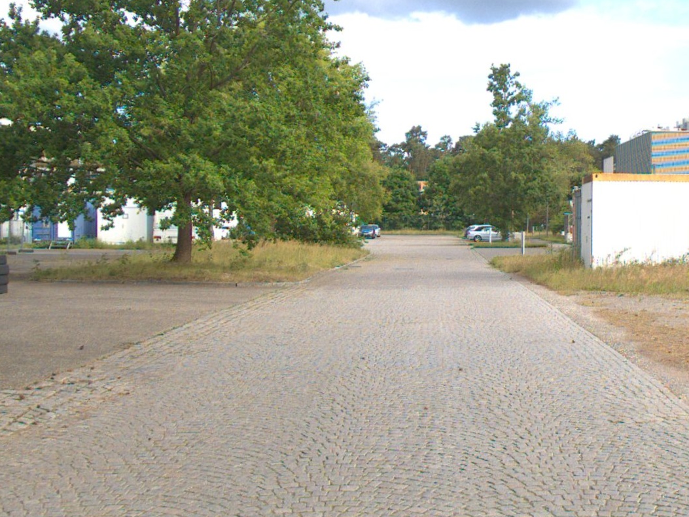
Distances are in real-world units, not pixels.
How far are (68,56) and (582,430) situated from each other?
2273cm

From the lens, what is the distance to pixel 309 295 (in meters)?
24.5

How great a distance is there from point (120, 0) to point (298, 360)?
17678 mm

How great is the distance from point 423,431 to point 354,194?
4645cm

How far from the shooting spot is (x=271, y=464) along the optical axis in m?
7.04

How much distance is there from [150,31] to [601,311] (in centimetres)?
1450

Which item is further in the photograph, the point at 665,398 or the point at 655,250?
the point at 655,250

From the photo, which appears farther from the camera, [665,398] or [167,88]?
[167,88]

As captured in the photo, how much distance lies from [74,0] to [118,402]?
1923 centimetres

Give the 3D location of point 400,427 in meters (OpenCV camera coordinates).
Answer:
(0.43, 1.22, 8.02)

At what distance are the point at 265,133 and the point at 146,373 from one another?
1590 cm

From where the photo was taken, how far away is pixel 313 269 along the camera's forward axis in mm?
33335

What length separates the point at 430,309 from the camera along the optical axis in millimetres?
19271

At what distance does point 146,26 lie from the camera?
31.4 m

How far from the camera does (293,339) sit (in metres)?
14.5

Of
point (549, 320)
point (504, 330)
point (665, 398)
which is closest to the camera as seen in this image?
point (665, 398)

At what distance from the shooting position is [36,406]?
899 centimetres

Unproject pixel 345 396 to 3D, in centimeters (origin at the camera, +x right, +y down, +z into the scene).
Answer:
(2, 119, 962)

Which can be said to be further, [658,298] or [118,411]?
[658,298]

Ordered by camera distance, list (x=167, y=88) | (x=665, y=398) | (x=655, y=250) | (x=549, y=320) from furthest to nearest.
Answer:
(x=167, y=88)
(x=655, y=250)
(x=549, y=320)
(x=665, y=398)

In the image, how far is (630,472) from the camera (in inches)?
252

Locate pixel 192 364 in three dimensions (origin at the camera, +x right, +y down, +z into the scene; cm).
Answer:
(-171, 114, 1226)

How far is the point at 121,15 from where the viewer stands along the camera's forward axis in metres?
27.5
